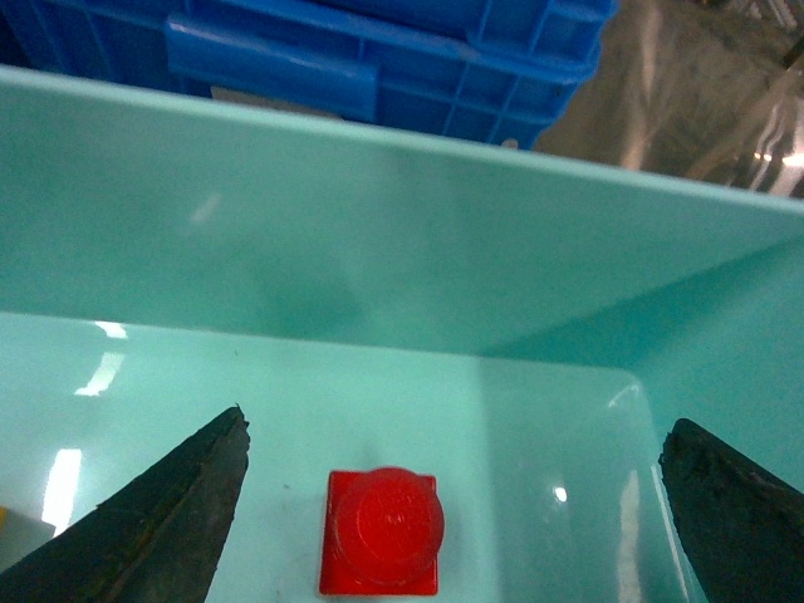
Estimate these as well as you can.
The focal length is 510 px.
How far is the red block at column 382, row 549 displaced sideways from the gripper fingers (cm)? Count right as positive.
-1.5
